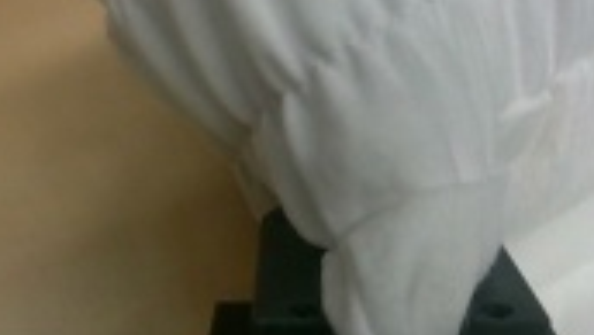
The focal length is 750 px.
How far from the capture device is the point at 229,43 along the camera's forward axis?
89 mm

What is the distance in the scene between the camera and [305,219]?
9.0 cm

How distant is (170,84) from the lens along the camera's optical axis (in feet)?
0.313

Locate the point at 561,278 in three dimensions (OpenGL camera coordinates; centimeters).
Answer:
(4.5, -1.9, -12.7)

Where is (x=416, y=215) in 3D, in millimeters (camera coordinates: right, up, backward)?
(13, -6, -85)

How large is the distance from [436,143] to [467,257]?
0.014 m

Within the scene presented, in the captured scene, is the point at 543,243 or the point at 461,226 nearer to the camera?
the point at 461,226

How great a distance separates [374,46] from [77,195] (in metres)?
0.076

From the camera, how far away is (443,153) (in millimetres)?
87

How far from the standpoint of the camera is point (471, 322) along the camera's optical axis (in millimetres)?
78

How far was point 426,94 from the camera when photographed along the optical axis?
87mm

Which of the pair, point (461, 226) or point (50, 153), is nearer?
point (461, 226)

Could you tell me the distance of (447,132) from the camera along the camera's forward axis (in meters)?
0.087

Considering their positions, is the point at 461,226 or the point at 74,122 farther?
the point at 74,122

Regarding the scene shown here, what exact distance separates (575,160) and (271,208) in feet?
0.194

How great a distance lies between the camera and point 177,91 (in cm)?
9.5

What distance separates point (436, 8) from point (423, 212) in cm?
2.4

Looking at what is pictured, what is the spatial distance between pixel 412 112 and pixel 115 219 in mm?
72

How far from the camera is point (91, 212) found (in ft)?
0.455

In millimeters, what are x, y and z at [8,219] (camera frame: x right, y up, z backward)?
(-52, -10, -136)
